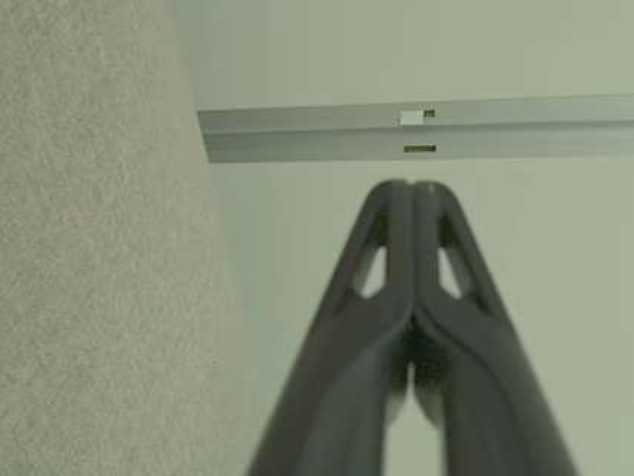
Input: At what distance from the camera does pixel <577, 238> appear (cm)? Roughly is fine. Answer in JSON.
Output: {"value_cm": 80}
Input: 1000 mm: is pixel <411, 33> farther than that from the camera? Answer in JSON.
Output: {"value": false}
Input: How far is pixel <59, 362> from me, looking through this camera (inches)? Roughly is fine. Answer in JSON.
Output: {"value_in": 11}
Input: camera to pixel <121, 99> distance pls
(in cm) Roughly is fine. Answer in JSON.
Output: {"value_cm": 32}
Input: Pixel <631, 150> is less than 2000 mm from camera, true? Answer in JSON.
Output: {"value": true}
